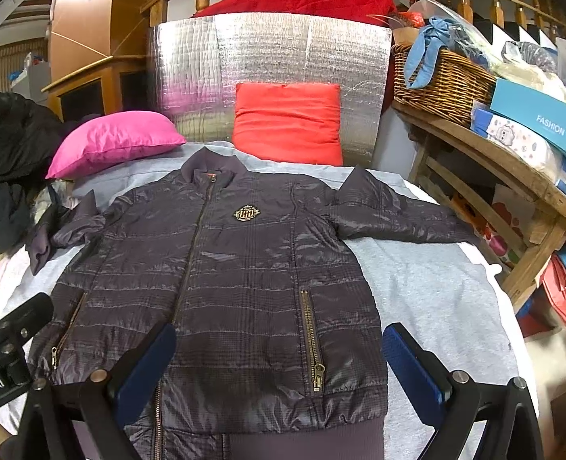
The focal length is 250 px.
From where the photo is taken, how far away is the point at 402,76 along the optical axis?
2.082ft

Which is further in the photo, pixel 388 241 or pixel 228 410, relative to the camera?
pixel 388 241

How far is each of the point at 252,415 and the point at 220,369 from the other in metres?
0.061

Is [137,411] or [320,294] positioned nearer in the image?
[137,411]

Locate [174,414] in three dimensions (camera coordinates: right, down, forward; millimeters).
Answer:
(-107, 179, 177)

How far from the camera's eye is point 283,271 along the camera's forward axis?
0.359 metres

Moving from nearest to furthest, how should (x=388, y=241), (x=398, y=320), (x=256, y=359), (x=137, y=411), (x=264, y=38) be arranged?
(x=137, y=411)
(x=256, y=359)
(x=398, y=320)
(x=388, y=241)
(x=264, y=38)

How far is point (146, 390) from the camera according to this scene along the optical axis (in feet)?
0.222

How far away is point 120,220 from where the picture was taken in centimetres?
44.5

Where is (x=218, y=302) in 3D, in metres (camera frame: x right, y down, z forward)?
(-0.083, 0.093, 0.304)

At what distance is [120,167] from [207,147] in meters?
0.261

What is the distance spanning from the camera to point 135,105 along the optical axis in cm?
85.3

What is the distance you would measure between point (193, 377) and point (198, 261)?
0.193 meters

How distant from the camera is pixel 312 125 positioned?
0.844 metres

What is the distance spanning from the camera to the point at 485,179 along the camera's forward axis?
711 millimetres

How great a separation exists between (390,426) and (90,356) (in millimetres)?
355

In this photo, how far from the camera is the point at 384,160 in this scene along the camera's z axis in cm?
105.7

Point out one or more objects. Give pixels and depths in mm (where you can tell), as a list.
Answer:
- wicker basket [442, 82]: 496 mm
- wooden shelf [515, 175]
